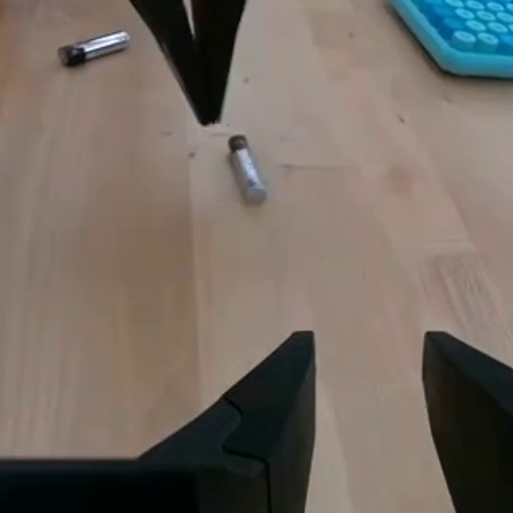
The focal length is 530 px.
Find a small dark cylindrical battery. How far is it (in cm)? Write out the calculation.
Pixel: (94, 49)
Opposite edges: (59, 59), (129, 39)
Span in pixels = √((129 - 59)² + (59 - 39)²) = 73 px
Actual span ≈ 4.6 cm
Depth = focal length · actual span / span in pixels = 530 · 4.6 / 73 = 33.4 cm
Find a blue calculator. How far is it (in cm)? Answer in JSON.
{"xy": [484, 41], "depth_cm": 37.2}
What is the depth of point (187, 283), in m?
0.22
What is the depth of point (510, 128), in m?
0.35
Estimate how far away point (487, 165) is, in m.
0.32
